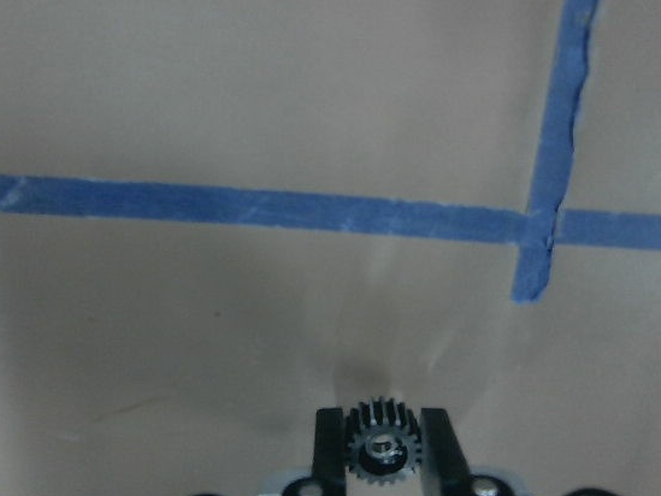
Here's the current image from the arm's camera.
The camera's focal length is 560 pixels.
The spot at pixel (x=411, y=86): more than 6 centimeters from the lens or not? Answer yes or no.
Yes.
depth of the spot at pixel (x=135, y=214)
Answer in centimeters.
Depth: 14.8 centimeters.
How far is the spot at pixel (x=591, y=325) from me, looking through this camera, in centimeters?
16.1 centimeters or so.
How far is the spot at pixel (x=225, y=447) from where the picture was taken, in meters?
Close to 0.171 meters.
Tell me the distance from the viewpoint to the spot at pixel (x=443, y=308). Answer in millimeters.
158 millimeters, roughly.
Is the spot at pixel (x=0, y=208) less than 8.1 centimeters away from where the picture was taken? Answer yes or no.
No.
